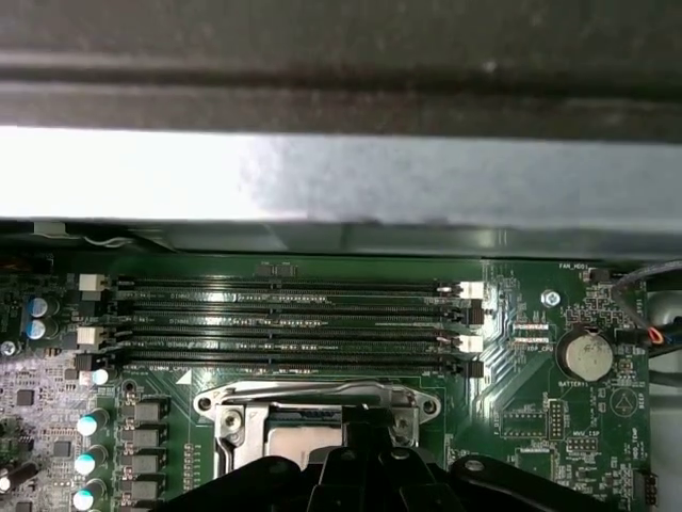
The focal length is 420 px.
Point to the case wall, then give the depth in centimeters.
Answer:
(319,181), 3.1 centimeters

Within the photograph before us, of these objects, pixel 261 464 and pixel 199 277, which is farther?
pixel 199 277

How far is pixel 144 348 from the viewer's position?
0.175 m

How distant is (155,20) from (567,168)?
0.106 feet

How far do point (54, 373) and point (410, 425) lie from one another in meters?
0.150

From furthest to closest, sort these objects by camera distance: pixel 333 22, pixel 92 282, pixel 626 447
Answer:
pixel 626 447 → pixel 92 282 → pixel 333 22

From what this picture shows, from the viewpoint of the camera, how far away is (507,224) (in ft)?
0.105

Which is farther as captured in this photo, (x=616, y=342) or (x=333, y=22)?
(x=616, y=342)

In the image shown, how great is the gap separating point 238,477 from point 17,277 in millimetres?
145

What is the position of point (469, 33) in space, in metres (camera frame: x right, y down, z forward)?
(0.009, -0.017, 0.031)

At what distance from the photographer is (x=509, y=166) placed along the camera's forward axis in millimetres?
32

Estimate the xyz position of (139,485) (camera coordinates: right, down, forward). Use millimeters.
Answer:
(-81, 90, 167)

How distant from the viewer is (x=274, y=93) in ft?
0.101

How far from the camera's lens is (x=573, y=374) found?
17.6 centimetres

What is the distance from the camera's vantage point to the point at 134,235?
162 mm

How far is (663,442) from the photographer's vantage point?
0.635 ft

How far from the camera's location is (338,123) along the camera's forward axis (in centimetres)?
3.1

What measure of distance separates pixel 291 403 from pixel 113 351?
74 millimetres

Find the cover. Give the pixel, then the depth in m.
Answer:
(255, 427), 0.169 m
